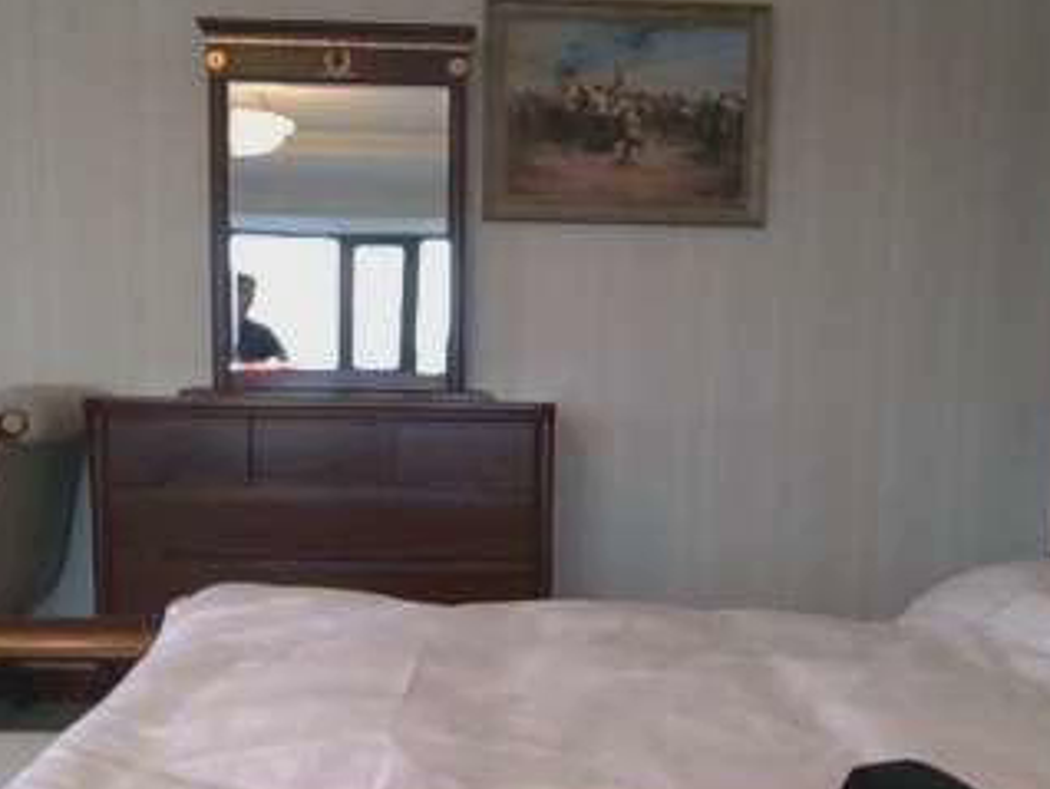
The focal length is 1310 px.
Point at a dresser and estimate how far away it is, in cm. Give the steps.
Location: (417, 496)
Opposite edges: (90, 506), (548, 491)
Size in the image = sqrt((548 - 90)**2 + (506 - 491)**2) = 458 px
Actual size ~ 114.1 cm
Depth = focal length * actual size / size in the image = 1310 * 114.1 / 458 = 326.4 cm
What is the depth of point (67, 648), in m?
1.80
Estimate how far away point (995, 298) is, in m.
3.81
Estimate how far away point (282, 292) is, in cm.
362.1
